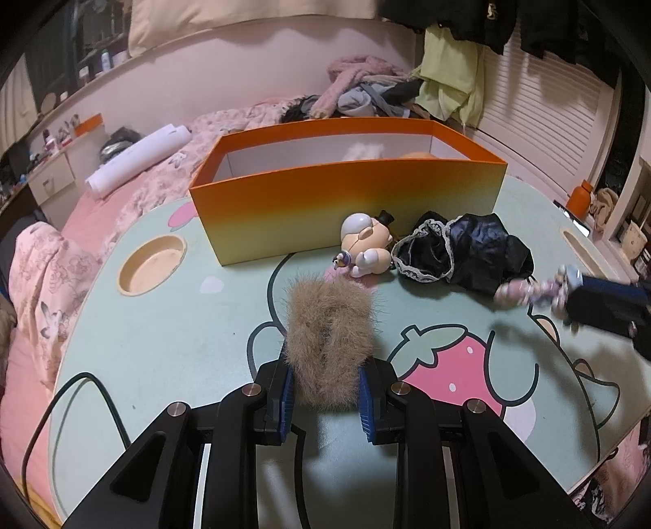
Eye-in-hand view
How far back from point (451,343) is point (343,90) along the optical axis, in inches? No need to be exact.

25

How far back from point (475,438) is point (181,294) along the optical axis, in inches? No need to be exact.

4

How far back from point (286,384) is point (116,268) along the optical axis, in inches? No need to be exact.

4

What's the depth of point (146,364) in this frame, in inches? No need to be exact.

5

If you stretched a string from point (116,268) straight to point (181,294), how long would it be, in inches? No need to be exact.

4

